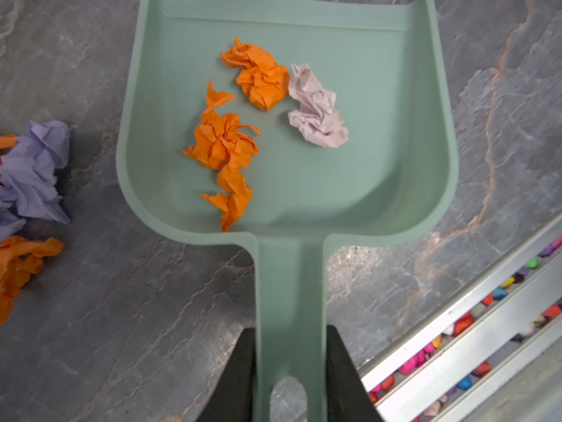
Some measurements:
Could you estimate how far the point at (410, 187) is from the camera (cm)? 11.8 cm
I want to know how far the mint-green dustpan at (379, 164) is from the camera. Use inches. 5.0 in
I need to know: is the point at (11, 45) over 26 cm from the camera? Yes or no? No
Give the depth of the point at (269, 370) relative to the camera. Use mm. 80 mm
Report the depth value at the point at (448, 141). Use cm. 10.0 cm
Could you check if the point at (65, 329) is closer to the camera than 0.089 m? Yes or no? No
